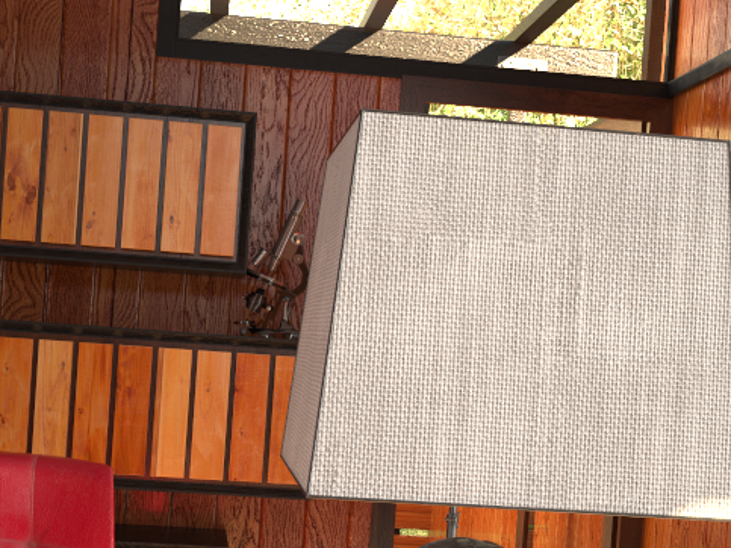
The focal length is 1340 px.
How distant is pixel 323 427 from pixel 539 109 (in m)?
2.83

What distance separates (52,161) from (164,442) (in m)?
0.72

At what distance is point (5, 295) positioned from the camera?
348 cm

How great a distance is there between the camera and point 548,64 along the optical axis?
370 cm

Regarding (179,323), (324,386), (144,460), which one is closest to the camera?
(324,386)

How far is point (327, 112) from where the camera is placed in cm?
360

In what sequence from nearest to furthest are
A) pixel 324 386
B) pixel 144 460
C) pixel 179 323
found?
1. pixel 324 386
2. pixel 144 460
3. pixel 179 323

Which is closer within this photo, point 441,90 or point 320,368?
point 320,368

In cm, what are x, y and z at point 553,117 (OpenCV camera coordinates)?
(164, -136, 1193)

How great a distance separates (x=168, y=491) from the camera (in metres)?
3.21

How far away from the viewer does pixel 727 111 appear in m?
3.31

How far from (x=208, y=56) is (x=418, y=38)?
0.57 meters

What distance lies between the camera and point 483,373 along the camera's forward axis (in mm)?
946

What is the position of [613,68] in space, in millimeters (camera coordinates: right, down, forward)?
(676, -556, 3723)

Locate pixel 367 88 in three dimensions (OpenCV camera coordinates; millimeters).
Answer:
(3, -490, 3615)

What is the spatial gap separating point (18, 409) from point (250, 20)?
1205 mm

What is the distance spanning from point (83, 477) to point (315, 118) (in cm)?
150

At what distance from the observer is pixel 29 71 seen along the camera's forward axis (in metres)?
3.51

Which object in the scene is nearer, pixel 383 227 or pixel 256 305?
pixel 383 227

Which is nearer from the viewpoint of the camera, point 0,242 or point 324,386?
point 324,386

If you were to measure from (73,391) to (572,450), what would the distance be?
242 cm

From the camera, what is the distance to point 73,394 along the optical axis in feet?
10.5

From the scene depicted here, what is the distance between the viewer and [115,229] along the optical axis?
3.21 metres
